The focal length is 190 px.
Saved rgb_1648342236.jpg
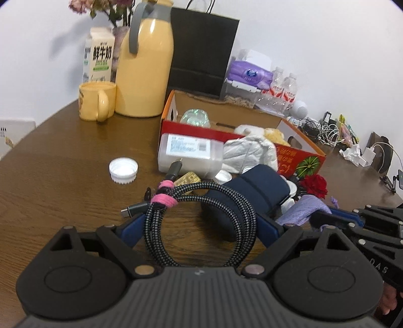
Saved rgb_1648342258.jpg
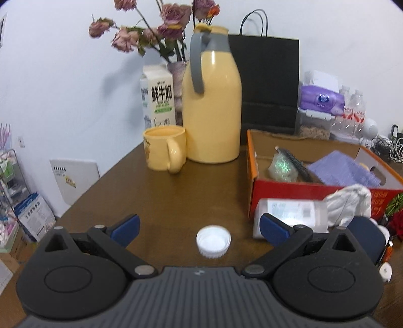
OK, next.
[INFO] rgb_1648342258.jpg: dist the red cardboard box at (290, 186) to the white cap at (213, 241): 4.5 in
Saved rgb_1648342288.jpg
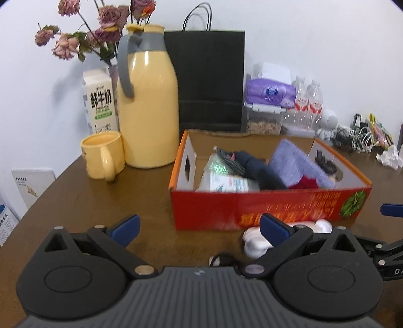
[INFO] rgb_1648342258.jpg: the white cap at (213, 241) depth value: 8.1 in
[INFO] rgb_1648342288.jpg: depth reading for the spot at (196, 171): 15.2 in
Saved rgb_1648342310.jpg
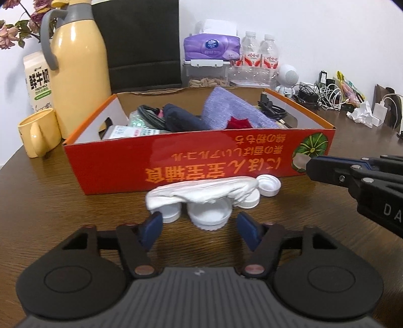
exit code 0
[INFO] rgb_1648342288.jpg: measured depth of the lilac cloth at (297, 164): 11.8 in
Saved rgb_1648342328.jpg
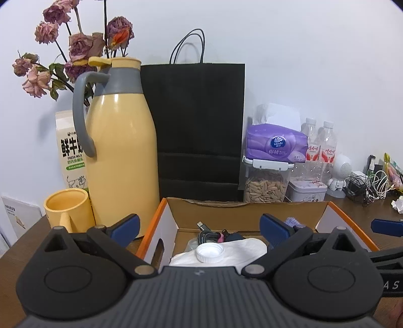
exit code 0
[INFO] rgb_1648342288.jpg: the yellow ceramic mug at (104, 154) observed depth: 12.4 in
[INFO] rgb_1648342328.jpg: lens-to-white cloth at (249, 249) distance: 7.4 in
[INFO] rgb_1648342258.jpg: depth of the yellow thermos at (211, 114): 14.9 in
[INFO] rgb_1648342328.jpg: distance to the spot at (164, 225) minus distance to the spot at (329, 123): -6.7 in
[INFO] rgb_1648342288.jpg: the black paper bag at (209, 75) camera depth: 17.8 in
